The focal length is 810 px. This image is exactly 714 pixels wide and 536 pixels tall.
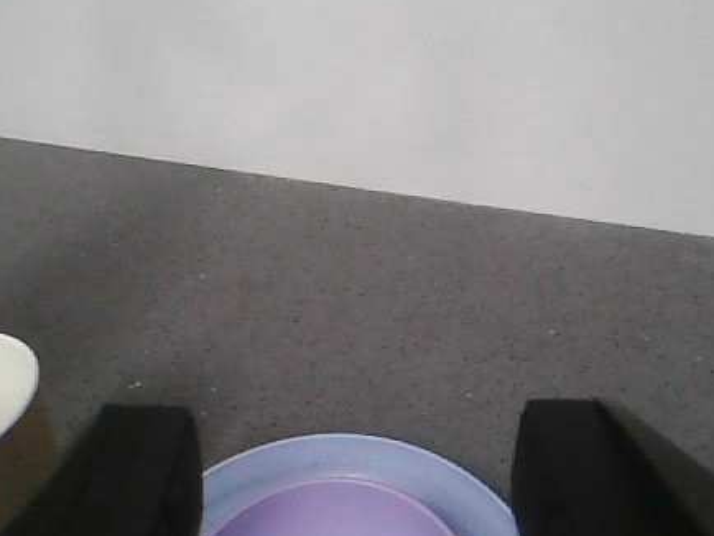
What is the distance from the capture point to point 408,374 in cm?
53.7

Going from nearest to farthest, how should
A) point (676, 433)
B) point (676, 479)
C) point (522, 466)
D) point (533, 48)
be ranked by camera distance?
point (676, 479) < point (522, 466) < point (676, 433) < point (533, 48)

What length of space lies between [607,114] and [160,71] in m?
0.398

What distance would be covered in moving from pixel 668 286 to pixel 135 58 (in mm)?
500

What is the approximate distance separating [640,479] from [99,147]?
2.639 ft

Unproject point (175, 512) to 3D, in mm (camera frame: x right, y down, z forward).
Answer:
(-21, 29, 96)

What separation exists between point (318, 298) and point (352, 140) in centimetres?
16.5

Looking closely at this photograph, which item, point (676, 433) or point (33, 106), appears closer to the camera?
point (676, 433)

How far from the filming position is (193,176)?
0.772m

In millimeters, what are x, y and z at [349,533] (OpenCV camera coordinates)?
(-4, 131, 404)

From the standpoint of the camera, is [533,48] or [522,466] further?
[533,48]

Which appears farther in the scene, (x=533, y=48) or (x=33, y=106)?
(x=33, y=106)

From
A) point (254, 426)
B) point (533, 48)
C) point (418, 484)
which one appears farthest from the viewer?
point (533, 48)

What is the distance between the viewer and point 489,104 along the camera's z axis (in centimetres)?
63.0

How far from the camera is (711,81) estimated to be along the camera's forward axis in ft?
1.829

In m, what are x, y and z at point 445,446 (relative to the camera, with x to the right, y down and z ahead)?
(0.053, 0.107, 0.487)

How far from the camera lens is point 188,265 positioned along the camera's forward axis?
2.153ft

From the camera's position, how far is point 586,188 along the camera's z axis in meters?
0.641

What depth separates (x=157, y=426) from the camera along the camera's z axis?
3.99 inches

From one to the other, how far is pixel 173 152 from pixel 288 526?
48.1cm

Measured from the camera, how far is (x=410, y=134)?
67.4cm

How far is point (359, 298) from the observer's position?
1.982ft

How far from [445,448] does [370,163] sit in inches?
11.84
